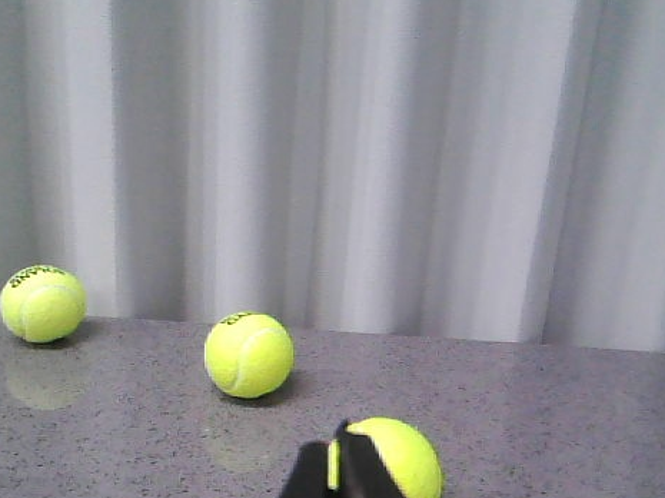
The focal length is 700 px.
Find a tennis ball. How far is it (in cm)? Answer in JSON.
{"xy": [248, 348], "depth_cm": 51.5}
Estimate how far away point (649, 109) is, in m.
0.641
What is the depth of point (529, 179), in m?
0.649
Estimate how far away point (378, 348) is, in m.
0.662
